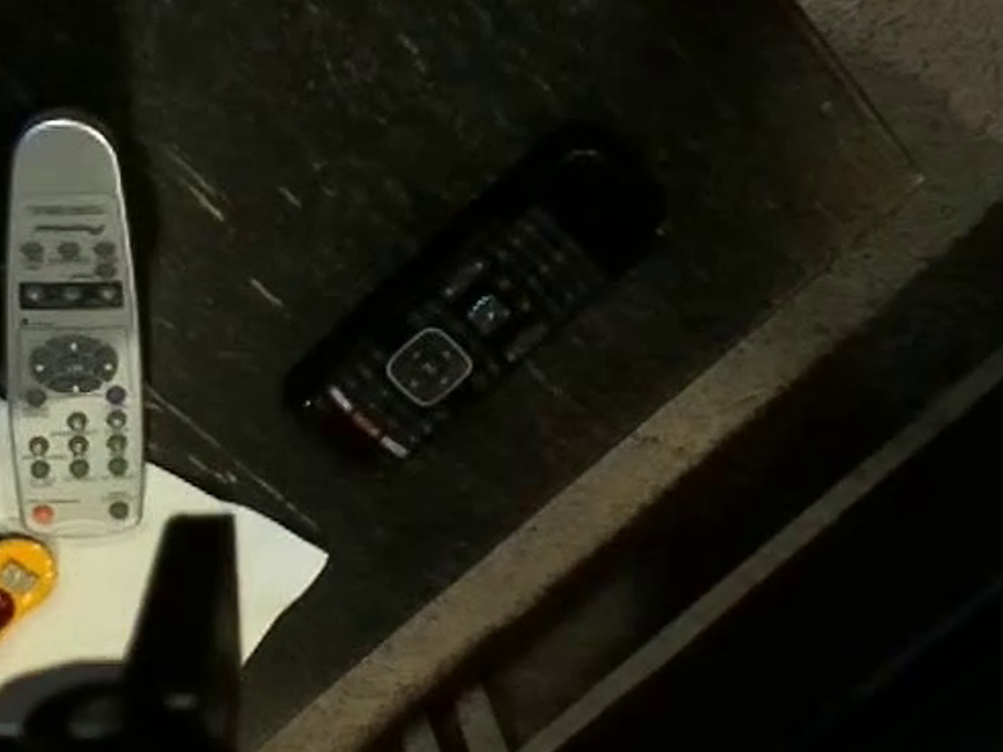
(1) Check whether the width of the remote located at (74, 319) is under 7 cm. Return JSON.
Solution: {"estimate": true}
